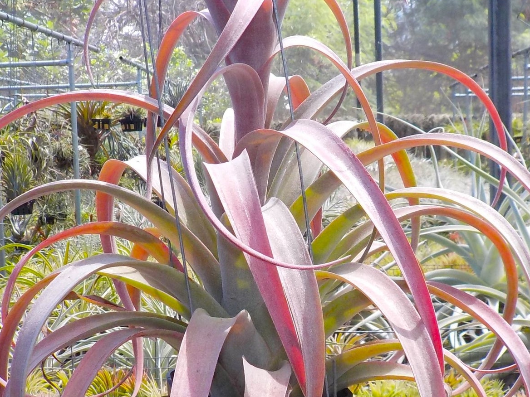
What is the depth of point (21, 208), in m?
2.930
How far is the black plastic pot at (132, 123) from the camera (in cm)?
396.1
